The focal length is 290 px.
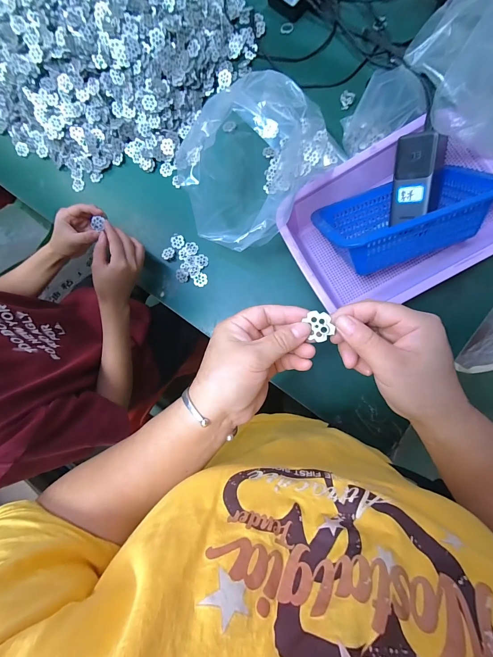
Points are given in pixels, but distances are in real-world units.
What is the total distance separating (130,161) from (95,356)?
0.384m

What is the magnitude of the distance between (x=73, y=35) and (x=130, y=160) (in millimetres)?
183

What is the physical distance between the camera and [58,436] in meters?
0.378

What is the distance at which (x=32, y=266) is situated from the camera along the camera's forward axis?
0.529 meters

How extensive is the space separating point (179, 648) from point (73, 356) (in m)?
0.465

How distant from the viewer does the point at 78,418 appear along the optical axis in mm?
412

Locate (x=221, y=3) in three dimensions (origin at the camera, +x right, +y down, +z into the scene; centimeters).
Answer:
(-4.7, -60.7, 54.8)

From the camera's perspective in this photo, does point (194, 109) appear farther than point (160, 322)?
No

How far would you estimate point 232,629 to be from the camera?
127 mm

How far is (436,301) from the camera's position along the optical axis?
0.509m

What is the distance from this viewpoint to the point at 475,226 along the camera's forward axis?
0.394 meters

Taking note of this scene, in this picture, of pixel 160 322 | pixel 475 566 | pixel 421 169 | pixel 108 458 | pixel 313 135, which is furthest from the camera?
pixel 160 322

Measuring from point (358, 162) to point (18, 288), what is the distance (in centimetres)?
61.2

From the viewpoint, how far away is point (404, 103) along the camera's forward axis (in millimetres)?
405

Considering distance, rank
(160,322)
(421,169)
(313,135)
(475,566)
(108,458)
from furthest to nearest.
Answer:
1. (160,322)
2. (313,135)
3. (421,169)
4. (108,458)
5. (475,566)

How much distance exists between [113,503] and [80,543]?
3.2 centimetres

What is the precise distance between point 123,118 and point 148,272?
0.281m

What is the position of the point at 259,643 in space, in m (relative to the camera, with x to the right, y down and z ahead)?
(0.006, 0.138, 0.129)

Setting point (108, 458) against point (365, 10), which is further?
point (365, 10)

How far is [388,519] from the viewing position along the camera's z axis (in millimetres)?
180

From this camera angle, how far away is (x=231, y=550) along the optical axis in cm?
15.5

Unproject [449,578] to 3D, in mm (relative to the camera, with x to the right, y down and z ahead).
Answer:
(109, 134, 157)
